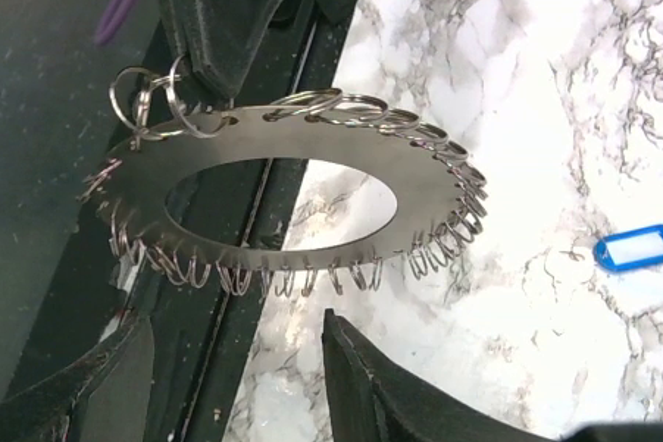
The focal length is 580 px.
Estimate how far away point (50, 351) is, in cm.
38.3
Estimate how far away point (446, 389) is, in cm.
32.1
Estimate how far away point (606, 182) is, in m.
0.344
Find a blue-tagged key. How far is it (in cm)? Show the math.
Pixel: (656, 244)
Endpoints: (636, 229), (645, 266)
Apparent span = sqrt((645 - 636)^2 + (266 - 229)^2) = 38 px
True span: about 2.2 cm
Distance from the camera = focal length * true span / apparent span = 580 * 2.2 / 38 = 33.6 cm
